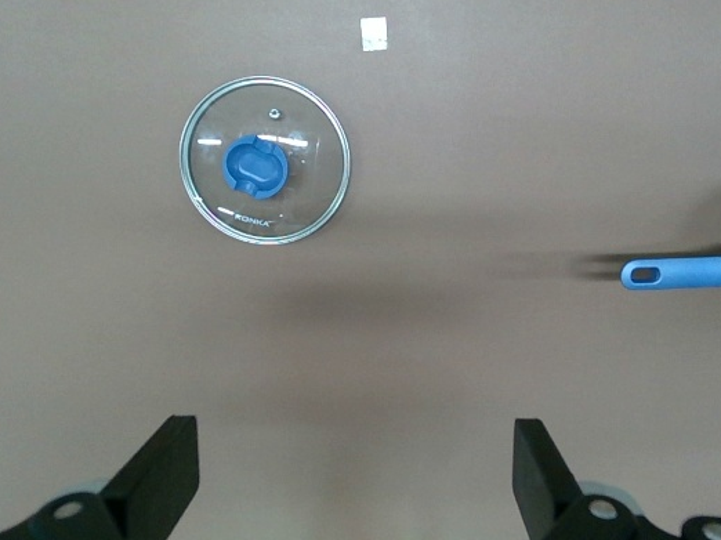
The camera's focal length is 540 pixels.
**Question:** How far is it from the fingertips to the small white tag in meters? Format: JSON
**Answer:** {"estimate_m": 0.439}

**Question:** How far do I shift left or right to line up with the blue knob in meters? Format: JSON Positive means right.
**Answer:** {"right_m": -0.119}

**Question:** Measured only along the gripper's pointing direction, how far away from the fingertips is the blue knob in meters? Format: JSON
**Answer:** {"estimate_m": 0.346}

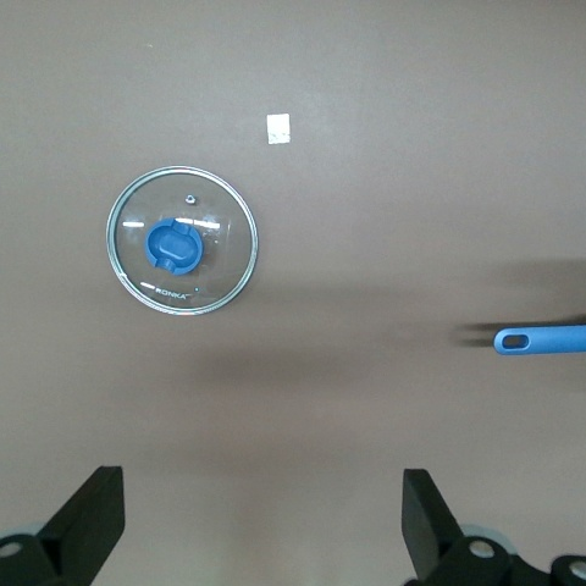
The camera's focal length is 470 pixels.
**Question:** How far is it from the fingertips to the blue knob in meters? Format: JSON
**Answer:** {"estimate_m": 0.377}

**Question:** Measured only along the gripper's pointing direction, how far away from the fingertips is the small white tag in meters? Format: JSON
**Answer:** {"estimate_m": 0.379}

